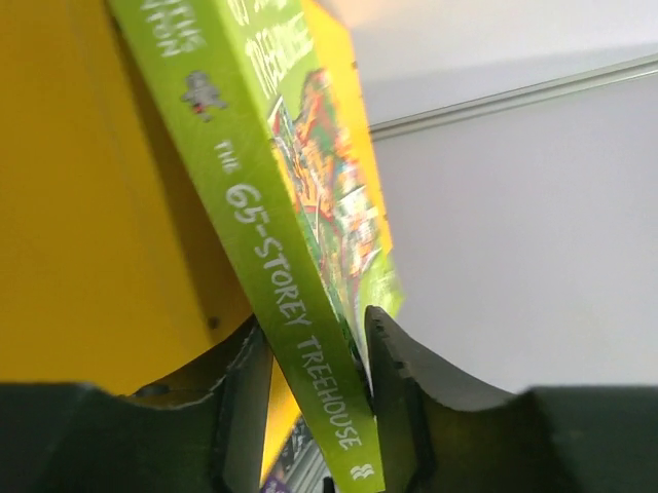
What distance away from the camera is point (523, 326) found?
0.844 m

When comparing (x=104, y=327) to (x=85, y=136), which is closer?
(x=85, y=136)

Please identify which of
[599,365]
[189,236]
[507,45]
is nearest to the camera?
[189,236]

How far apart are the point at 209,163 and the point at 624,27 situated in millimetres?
742

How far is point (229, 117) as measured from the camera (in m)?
0.091

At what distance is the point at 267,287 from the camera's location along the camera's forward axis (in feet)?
0.358

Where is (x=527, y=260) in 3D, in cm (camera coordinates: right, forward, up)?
(40.8, 82.4, -2.1)

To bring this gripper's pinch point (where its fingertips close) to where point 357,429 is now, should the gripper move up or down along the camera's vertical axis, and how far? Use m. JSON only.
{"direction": "down", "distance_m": 0.038}

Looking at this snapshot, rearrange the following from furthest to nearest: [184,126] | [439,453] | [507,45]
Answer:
[507,45] → [184,126] → [439,453]

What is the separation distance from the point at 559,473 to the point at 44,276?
17.3cm

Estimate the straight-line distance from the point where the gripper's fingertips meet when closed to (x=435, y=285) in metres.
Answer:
0.781

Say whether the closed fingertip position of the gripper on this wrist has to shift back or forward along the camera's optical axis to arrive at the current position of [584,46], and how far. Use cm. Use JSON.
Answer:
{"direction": "forward", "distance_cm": 48.3}

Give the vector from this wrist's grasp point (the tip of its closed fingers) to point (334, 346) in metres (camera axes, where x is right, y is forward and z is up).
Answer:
(0.003, -0.032, -0.009)

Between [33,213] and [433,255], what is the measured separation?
0.813 meters

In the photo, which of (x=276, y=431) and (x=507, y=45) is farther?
(x=507, y=45)

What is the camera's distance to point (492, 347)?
2.857 ft

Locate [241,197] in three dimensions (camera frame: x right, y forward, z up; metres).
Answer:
(-0.022, 0.098, 0.013)

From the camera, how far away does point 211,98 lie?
89 millimetres

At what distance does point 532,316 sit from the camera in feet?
2.743

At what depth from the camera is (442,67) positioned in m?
0.615

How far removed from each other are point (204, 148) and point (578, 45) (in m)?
0.739

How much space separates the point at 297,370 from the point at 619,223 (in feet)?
2.832

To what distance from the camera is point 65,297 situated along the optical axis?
15.2cm

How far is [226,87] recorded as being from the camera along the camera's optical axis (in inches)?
3.48

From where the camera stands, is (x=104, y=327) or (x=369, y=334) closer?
(x=369, y=334)

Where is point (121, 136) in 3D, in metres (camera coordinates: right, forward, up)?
(-0.067, 0.127, 0.036)

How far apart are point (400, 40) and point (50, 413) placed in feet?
1.793
